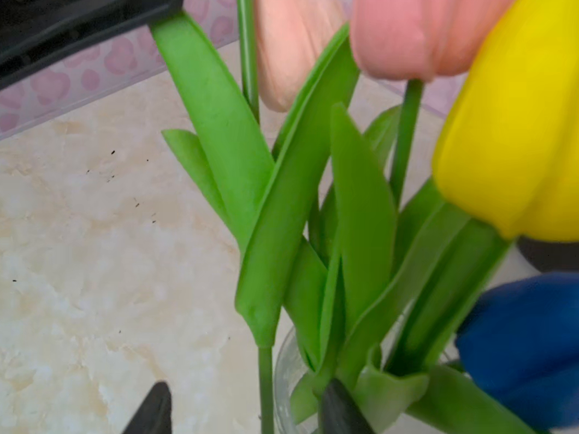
If the stem located at [248, 0] and the yellow tulip located at [543, 156] swapped places, would the stem located at [248, 0] look smaller to the camera afterward?
=> No.
If I tell someone standing where the camera is to look right of the stem located at [248, 0] to find the yellow tulip located at [543, 156], is that correct advice?
=> Yes.
If a scanner read the photo column by column starting from the right, which would it reach first: the yellow tulip located at [543, 156] or the stem located at [248, 0]?
=> The yellow tulip.
Scanning sideways across the image, starting from which edge, left or right, would the blue tulip located at [554, 352] turn up sooner?
=> Right.
Scanning this photo from bottom to top, which of the blue tulip located at [554, 352] or the stem located at [248, 0] do you reach last?
=> The stem.
If paint floods the photo upward from the bottom, does the yellow tulip located at [543, 156] stay clear of it longer than the stem located at [248, 0]?
=> No.
